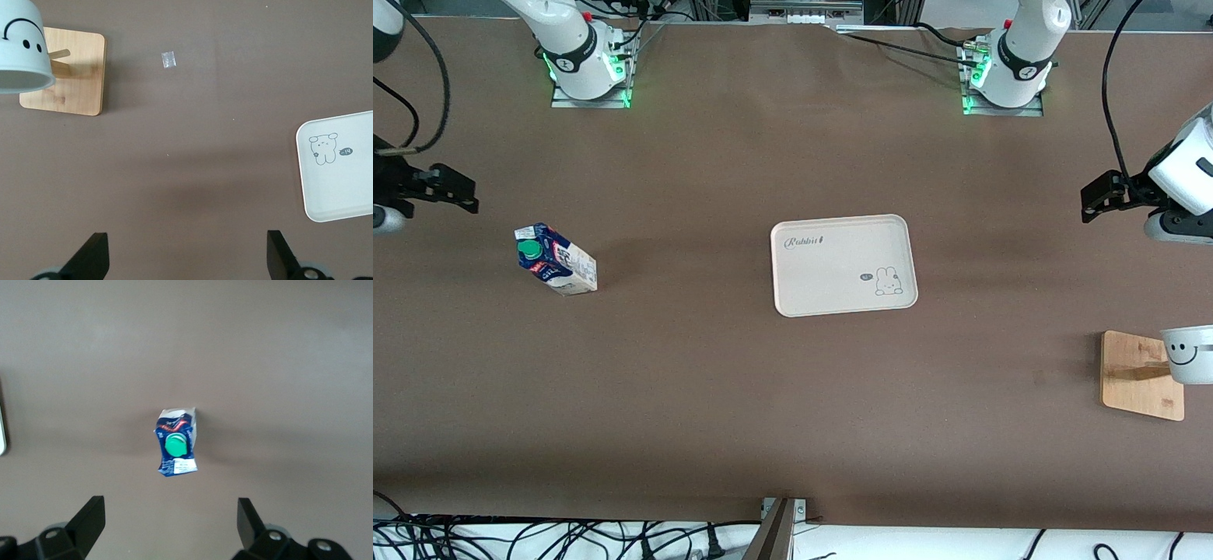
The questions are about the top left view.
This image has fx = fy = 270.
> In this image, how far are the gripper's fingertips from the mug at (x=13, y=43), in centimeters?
25.4 centimeters
